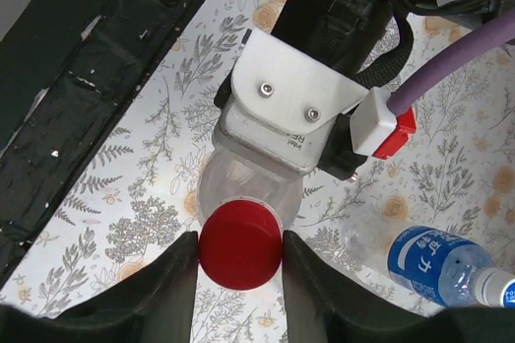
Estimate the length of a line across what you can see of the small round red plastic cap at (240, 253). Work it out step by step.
Actual size ≈ 3.4 cm
Edges: (240, 200), (240, 290)
Size in the image = 290 − 200 = 90 px
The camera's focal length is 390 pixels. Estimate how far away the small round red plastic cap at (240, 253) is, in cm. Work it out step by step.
Depth = focal length × actual size / size in the image = 390 × 3.4 / 90 = 14.7 cm
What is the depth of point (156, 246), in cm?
41.9
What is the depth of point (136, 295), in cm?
8.7
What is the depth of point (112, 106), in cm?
39.4
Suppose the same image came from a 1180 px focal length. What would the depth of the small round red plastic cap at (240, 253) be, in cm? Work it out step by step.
Depth = focal length × actual size / size in the image = 1180 × 3.4 / 90 = 44.6 cm
